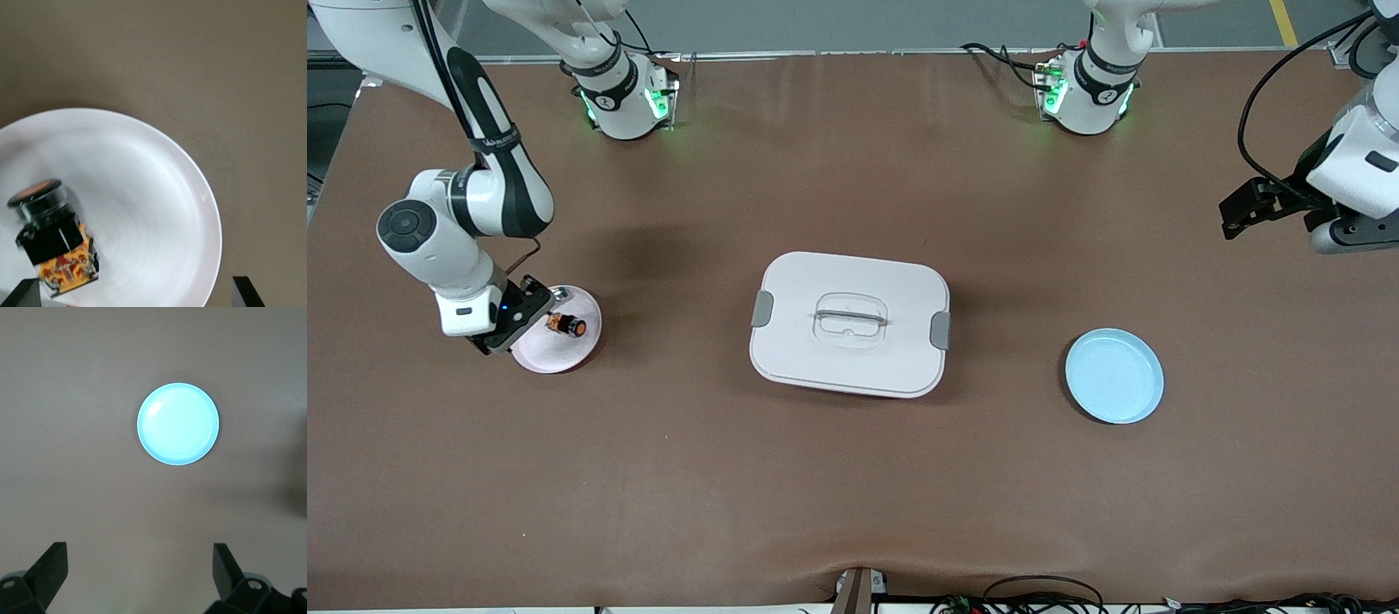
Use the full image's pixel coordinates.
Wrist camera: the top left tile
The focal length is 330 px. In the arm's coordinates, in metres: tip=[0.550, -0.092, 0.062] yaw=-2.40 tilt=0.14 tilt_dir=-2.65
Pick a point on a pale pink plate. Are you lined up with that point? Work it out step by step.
Pale pink plate: pixel (139, 206)
Going straight down, the gripper lands at: (128, 235)
Error right in the image: about 0.009 m
Error up in the image: about 0.022 m
Image right, in the arm's axes = (cos(yaw), sin(yaw)) = (cos(-2.40), sin(-2.40)) = (-0.737, -0.675)
Image up, in the arm's axes = (-sin(yaw), cos(yaw)) = (0.675, -0.737)
Move = error right * image right + error up * image up = 0.009 * (-0.737, -0.675) + 0.022 * (0.675, -0.737) = (0.008, -0.022) m
New position = tip + move = (0.550, -0.092) + (0.008, -0.022) = (0.558, -0.114) m
Length of the move = sqrt(0.008^2 + (-0.022)^2) = 0.023 m
Lined up (within 0.02 m)? 0.023 >= 0.02, so no
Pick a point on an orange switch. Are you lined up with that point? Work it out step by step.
Orange switch: pixel (51, 231)
Going straight down, the gripper lands at: (128, 235)
Error right in the image: about -0.046 m
Error up in the image: about 0.016 m
Image right, in the arm's axes = (cos(yaw), sin(yaw)) = (cos(-2.40), sin(-2.40)) = (-0.737, -0.675)
Image up, in the arm's axes = (-sin(yaw), cos(yaw)) = (0.675, -0.737)
Move = error right * image right + error up * image up = -0.046 * (-0.737, -0.675) + 0.016 * (0.675, -0.737) = (0.045, 0.019) m
New position = tip + move = (0.550, -0.092) + (0.045, 0.019) = (0.595, -0.073) m
Length of the move = sqrt(0.045^2 + 0.019^2) = 0.049 m
Lined up (within 0.02 m)? 0.049 >= 0.02, so no
